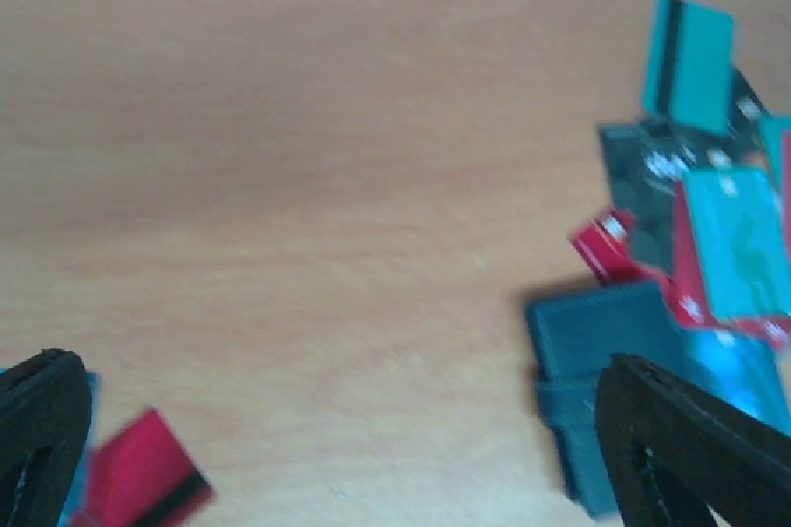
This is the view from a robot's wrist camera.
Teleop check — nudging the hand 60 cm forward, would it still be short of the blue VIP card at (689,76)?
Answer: nope
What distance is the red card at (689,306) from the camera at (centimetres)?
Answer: Roughly 30.3 cm.
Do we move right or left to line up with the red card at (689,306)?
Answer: Right, as far as I can tell.
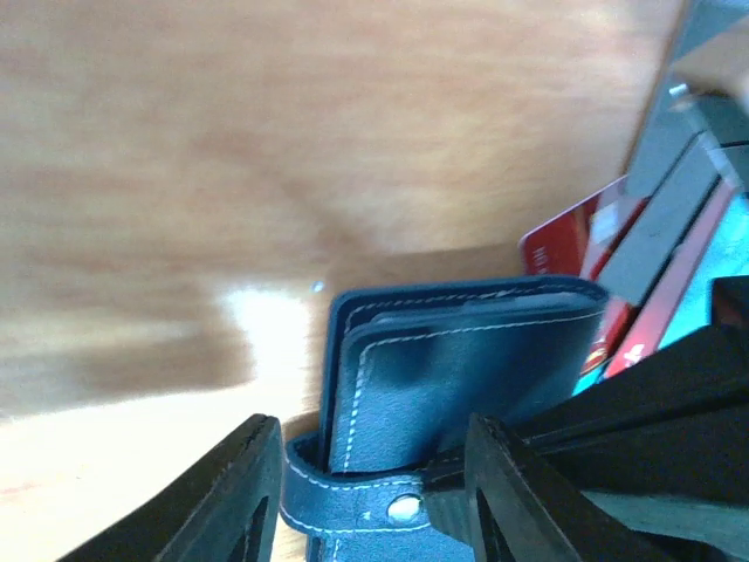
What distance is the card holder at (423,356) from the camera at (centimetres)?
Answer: Roughly 10.1 cm.
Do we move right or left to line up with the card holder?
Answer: Right, as far as I can tell.
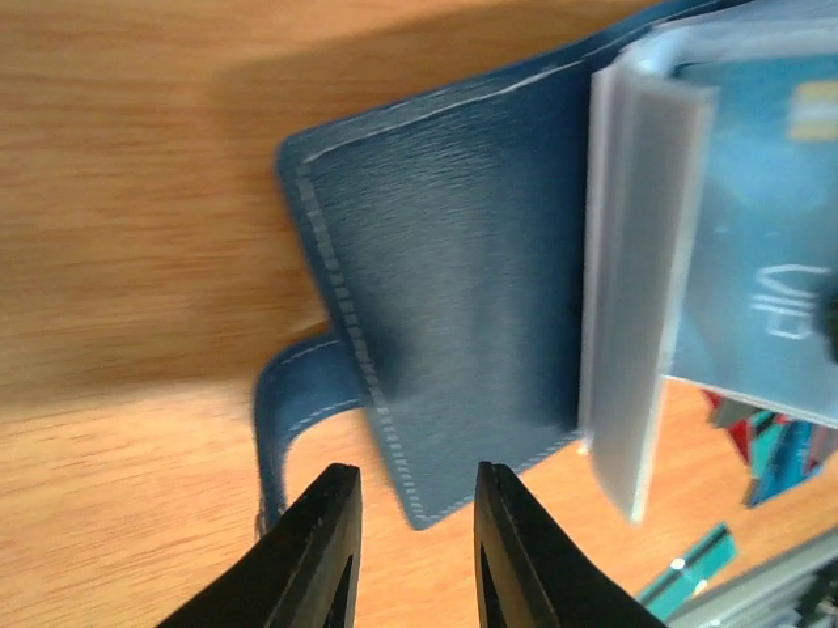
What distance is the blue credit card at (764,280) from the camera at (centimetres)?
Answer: Roughly 10.9 cm.
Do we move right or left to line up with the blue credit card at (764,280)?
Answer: Right, as far as I can tell.
